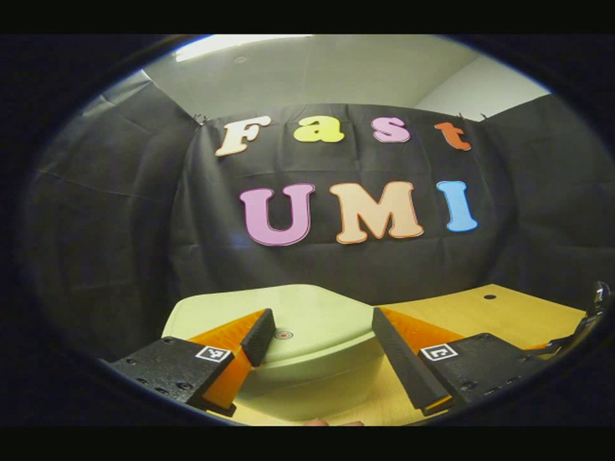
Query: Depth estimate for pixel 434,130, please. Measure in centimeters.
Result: About 74.7 cm
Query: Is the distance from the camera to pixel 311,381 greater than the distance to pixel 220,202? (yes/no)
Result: No
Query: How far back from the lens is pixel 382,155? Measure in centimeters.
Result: About 77.5 cm
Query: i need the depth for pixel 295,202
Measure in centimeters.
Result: About 79.2 cm
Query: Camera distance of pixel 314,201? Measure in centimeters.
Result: About 78.5 cm
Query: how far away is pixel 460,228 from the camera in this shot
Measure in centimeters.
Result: About 70.1 cm
